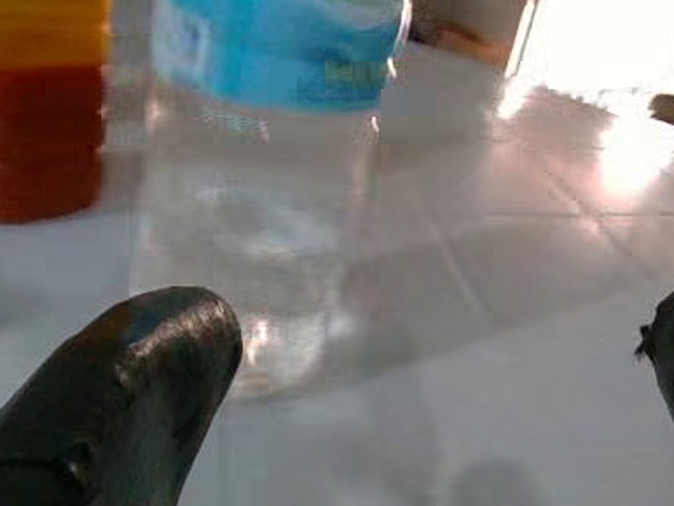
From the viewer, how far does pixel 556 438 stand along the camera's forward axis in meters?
0.218

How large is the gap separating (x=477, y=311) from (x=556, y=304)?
0.137ft

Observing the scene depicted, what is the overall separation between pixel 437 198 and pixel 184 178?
23.1 cm

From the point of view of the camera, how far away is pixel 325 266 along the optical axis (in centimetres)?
18.9

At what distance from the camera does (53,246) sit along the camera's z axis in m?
0.267

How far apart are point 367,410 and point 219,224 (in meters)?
0.077

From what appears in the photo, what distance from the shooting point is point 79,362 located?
0.237 feet

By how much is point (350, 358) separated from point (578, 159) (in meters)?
0.331

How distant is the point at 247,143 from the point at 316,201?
0.075 feet

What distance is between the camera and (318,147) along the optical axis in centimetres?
16.7

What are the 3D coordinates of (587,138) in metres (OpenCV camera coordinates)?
(0.201, -0.092, 0.558)

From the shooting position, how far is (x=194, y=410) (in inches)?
3.46

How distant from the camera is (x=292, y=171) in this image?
16.8 centimetres

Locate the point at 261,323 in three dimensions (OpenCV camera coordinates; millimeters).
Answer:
(-20, 19, 191)

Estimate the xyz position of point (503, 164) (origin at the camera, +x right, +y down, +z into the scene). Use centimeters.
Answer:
(10.9, -5.8, 45.8)

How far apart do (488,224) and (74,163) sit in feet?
0.665

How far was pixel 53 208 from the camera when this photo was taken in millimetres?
273

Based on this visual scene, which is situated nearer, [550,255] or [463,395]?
[463,395]

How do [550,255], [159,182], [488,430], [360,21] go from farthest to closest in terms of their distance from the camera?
[550,255], [488,430], [159,182], [360,21]

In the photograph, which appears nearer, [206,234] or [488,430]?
[206,234]

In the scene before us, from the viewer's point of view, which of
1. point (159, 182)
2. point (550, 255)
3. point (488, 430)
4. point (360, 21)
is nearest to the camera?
point (360, 21)

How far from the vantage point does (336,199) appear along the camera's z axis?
0.587 feet
